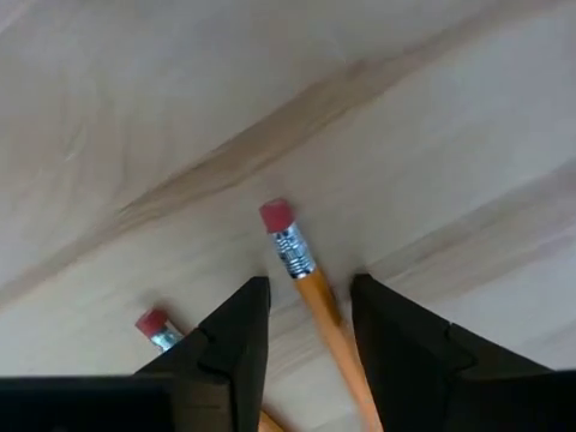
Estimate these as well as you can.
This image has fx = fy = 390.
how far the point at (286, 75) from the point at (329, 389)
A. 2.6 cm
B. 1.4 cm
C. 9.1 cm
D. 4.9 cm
C.
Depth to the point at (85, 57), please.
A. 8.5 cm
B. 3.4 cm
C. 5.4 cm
A.
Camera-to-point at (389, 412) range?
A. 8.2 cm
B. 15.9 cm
A.
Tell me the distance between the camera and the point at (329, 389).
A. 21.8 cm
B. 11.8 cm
B.
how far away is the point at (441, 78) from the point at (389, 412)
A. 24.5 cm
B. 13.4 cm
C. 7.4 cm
C.
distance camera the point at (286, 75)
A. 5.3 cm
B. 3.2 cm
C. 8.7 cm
C.
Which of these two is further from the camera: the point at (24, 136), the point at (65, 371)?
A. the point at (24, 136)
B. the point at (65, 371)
B.
